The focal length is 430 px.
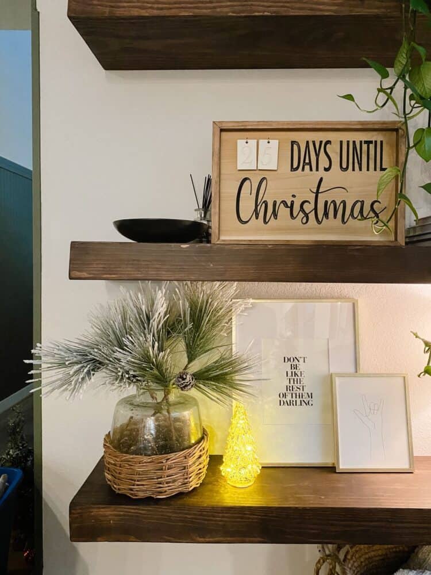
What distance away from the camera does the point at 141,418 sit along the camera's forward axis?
0.77m

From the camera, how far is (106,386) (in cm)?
96

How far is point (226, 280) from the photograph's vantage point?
29.1 inches

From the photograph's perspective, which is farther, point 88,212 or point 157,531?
point 88,212

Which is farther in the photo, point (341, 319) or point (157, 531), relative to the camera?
point (341, 319)

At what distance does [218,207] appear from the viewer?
80cm

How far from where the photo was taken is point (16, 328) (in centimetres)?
107

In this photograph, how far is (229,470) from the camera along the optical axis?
80 cm

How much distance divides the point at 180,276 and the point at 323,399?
42cm

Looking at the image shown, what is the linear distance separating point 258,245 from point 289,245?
5 cm

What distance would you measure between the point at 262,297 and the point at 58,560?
2.48 ft

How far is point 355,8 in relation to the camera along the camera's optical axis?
0.74m

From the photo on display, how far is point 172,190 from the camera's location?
948 millimetres

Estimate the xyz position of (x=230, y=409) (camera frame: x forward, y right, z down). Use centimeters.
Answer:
(95, 3, 27)

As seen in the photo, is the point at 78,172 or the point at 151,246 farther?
the point at 78,172

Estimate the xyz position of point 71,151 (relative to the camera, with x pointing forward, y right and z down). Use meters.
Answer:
(0.95, -0.32, -0.30)

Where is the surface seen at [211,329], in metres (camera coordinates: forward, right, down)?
(0.83, -0.01, 0.08)

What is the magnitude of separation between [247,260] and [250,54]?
1.49 ft

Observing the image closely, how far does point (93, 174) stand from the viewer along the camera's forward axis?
951 mm

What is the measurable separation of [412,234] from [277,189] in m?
0.28

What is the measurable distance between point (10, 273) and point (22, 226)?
12 cm
